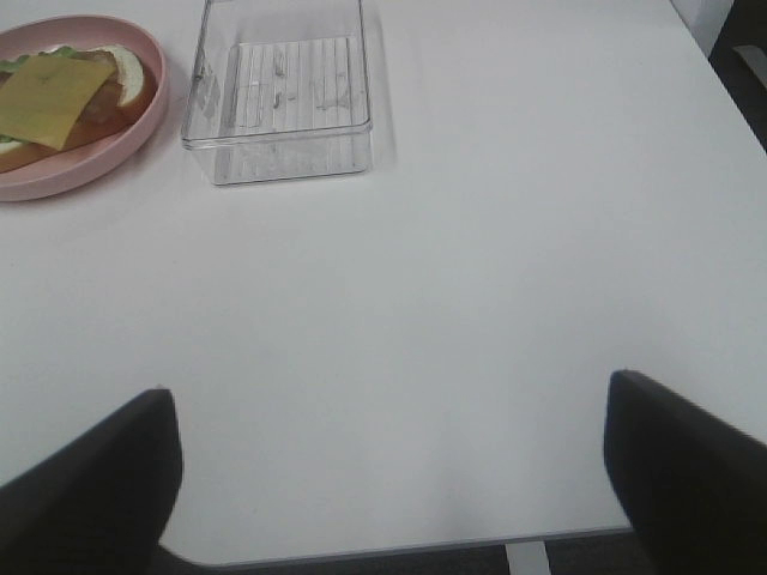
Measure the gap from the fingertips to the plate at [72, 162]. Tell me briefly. Distance from the fingertips to the plate at [72, 162]: 43.8 centimeters.
